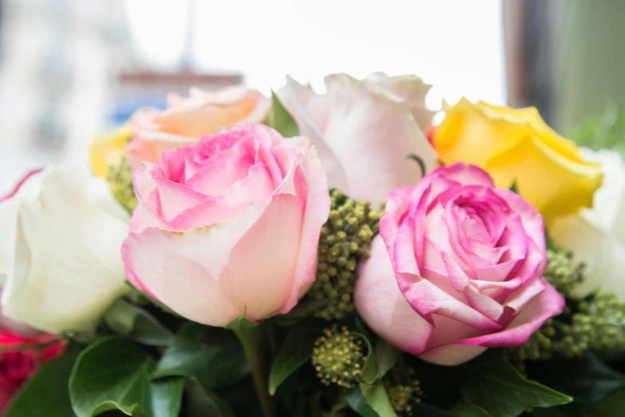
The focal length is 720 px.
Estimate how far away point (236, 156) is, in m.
0.204
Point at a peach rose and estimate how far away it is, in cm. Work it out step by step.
Position in the image: (192, 119)
Endpoints: (128, 146), (262, 95)
Apparent size = √((262 - 128)² + (146 - 95)²) = 143 px
True size ≈ 5.1 cm
Distance = focal length × true size / apparent size = 720 × 5.1 / 143 = 25.7 cm
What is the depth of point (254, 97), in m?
0.258
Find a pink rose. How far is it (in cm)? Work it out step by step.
Position in the image: (228, 224)
Endpoints: (142, 288), (318, 159)
Apparent size = √((318 - 142)² + (288 - 159)²) = 218 px
True size ≈ 6.1 cm
Distance = focal length × true size / apparent size = 720 × 6.1 / 218 = 20.1 cm
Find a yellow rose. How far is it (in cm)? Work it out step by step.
Position in the image: (519, 154)
Endpoints: (446, 117), (593, 192)
Apparent size = √((593 - 446)² + (192 - 117)²) = 165 px
True size ≈ 6.1 cm
Distance = focal length × true size / apparent size = 720 × 6.1 / 165 = 26.6 cm
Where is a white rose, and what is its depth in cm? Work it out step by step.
Position in the image: (361, 135)
Endpoints: (288, 81), (419, 178)
Apparent size = √((419 - 288)² + (178 - 81)²) = 163 px
True size ≈ 5.5 cm
Distance = focal length × true size / apparent size = 720 × 5.5 / 163 = 24.3 cm
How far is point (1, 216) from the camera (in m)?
0.240
